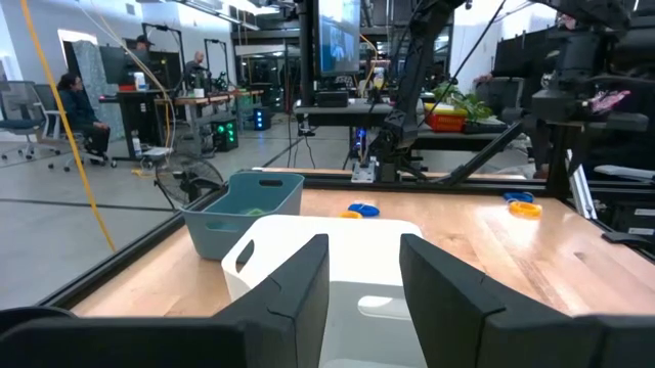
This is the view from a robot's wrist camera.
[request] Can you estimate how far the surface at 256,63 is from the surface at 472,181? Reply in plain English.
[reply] 4.774 m or so.
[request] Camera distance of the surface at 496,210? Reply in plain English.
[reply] About 0.643 m.
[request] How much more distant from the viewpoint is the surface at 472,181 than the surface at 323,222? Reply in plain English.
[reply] About 0.357 m.
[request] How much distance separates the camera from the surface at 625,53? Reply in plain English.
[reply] It's roughly 0.445 m from the lens.
